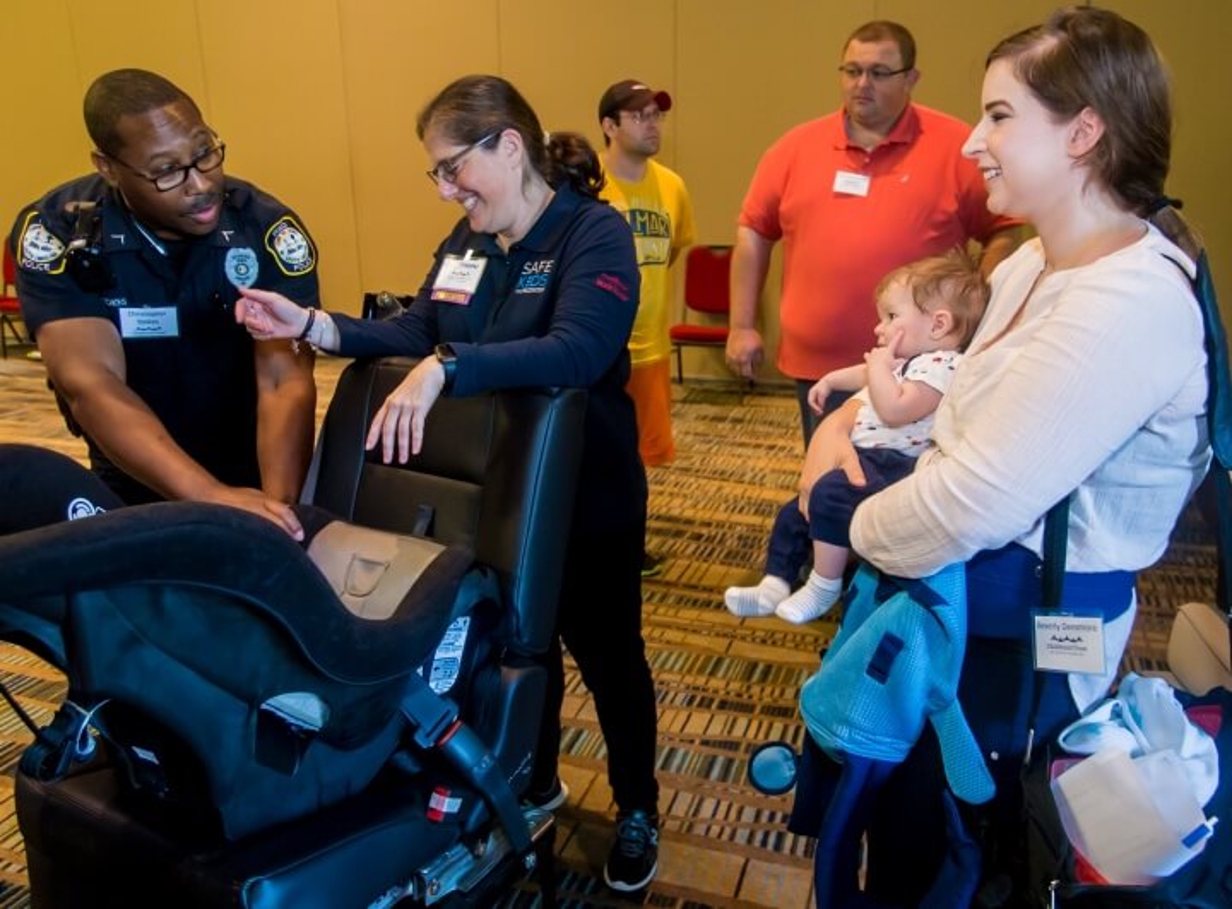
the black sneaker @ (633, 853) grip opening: 0.09m
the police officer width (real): 0.50m
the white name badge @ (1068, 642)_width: 0.10m
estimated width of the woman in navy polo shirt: 0.44m
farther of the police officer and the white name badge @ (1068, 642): The police officer
